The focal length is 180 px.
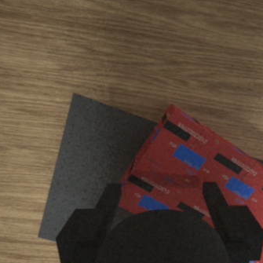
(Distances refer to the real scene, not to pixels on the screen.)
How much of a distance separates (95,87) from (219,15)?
0.150m

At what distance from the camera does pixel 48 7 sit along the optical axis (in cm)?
20.1

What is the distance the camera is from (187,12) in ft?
0.589

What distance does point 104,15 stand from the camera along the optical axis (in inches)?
7.63

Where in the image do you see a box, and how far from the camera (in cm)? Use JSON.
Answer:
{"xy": [239, 182], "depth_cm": 16.7}

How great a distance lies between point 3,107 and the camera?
0.773 ft

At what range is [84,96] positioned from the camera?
0.218m

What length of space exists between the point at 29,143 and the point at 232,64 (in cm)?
24.7

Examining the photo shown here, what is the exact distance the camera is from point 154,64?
19.7 centimetres

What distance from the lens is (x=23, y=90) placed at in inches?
8.94

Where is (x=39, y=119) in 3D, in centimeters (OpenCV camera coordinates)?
(-9.8, -1.3, 23.3)

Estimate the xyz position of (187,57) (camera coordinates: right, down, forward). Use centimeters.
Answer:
(6.2, -8.0, 19.0)

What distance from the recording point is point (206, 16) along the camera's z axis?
17.7 centimetres

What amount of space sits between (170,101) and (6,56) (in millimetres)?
174
